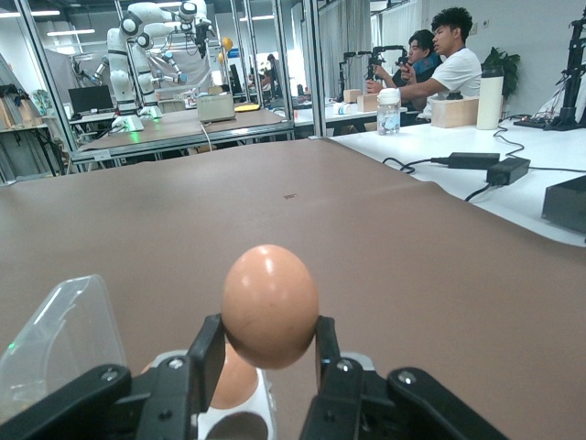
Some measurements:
Input: How wide should I open the fingers to get around the tan egg seen at column 269, row 302? Measure in mm.
Output: 43 mm
Input: Between the box seen at column 459, row 112 and the tan egg seen at column 269, row 302, how far is it? Measure in mm.
Output: 1512 mm
Input: Which one is deeper in the image, the tan egg seen at column 269, row 302 or the box seen at column 459, row 112?
Output: The box
